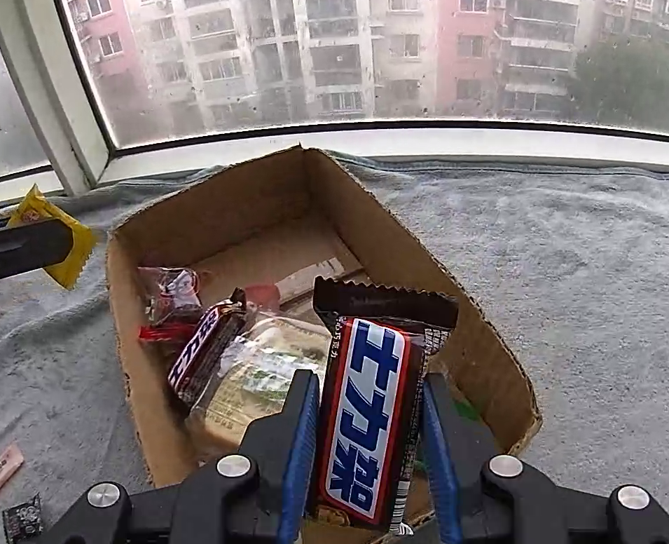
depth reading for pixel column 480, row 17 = 30.9 centimeters
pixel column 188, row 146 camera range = 41.8 centimeters
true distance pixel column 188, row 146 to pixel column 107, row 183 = 10.1 centimeters
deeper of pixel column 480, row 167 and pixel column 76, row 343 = pixel column 480, row 167
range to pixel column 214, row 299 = 29.9 centimeters
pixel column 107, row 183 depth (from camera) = 41.6 centimeters
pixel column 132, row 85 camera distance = 37.6 centimeters
